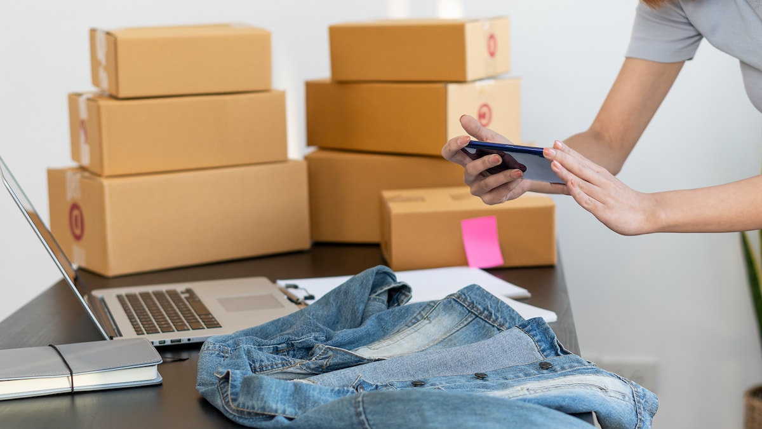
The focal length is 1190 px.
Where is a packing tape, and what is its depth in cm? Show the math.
Pixel: (84, 129)
Endpoints: (84, 93), (84, 165)
Size in pixels = 165 - 93 = 72 px
True size: about 10.9 cm
Distance from the camera = focal length * true size / size in pixels = 1190 * 10.9 / 72 = 180.2 cm
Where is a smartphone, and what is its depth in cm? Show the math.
Pixel: (515, 159)
Endpoints: (466, 145), (562, 180)
Size in pixels = sqrt((562 - 466)^2 + (180 - 145)^2) = 102 px
True size: about 12.4 cm
Distance from the camera = focal length * true size / size in pixels = 1190 * 12.4 / 102 = 144.7 cm
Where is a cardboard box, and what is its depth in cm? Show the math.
Pixel: (178, 215)
Endpoints: (50, 222), (306, 208)
Size in pixels = sqrt((306 - 50)^2 + (222 - 208)^2) = 256 px
True size: about 39.2 cm
Distance from the camera = focal length * true size / size in pixels = 1190 * 39.2 / 256 = 182.2 cm
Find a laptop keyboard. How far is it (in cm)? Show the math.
Pixel: (166, 311)
Endpoints: (122, 307), (216, 319)
Size in pixels = sqrt((216 - 122)^2 + (319 - 307)^2) = 95 px
True size: about 12.3 cm
Distance from the camera = focal length * true size / size in pixels = 1190 * 12.3 / 95 = 154.1 cm
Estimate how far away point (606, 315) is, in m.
2.345
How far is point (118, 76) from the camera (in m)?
1.752
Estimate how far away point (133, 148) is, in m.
1.779
